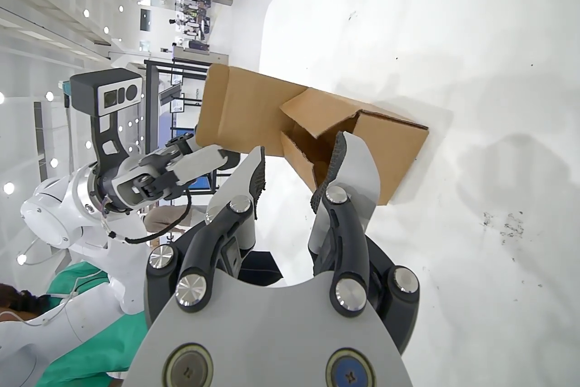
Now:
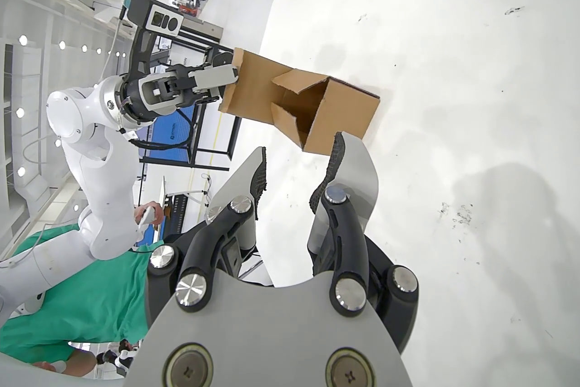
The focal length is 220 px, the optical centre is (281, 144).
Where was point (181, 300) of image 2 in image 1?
on the gripper
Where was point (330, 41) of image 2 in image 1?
[324, 47]
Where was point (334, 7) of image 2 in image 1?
[322, 11]
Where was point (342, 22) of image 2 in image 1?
[333, 25]
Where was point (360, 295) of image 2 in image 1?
on the gripper
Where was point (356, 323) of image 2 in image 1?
on the gripper
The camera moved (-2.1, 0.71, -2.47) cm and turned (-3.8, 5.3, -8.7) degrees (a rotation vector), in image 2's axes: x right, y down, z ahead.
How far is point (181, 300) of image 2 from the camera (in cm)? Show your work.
In image 1: it moves with the camera, so can't triangulate
Estimated depth ≈ 5.5 cm
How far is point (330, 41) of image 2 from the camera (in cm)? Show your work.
In image 1: (324, 47)
Lens distortion: small
With the camera's turn undone = (324, 47) rotated by (3.8, -5.3, 8.7) degrees = (320, 37)
Parallax in x = 320 − 330 = -10 px
Pixels from centre = 320 − 281 = 39 px
Depth = (focal length × move right − pixels from centre × move ahead) ÷ parallax = (220 × (-2.1) − 39 × (-2.47)) ÷ (-10) = (-462 − (-96.33)) ÷ (-10) = -365.67 ÷ (-10) = 36.6 cm
